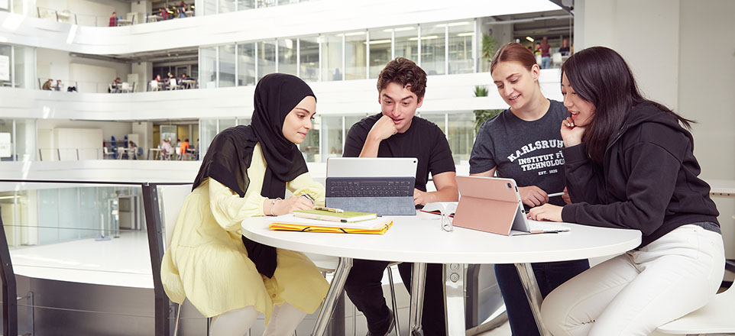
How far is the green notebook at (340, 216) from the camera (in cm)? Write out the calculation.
Edge pixels: (293, 214), (376, 218)
Actual span ≈ 24.8 cm
Span in the image = √((376 − 293)² + (218 − 214)²) = 83 px
Focal length ≈ 560 px
Depth = focal length × actual span / span in the image = 560 × 24.8 / 83 = 167.3 cm
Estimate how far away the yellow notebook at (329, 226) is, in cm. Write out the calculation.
Edge pixels: (269, 223), (391, 226)
Actual span ≈ 35.1 cm
Span in the image = √((391 − 269)² + (226 − 223)²) = 122 px
Depth = focal length × actual span / span in the image = 560 × 35.1 / 122 = 161.1 cm
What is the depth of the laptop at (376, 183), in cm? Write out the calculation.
Edge pixels: (325, 185), (414, 185)
Actual span ≈ 31.4 cm
Span in the image = 414 − 325 = 89 px
Depth = focal length × actual span / span in the image = 560 × 31.4 / 89 = 197.6 cm
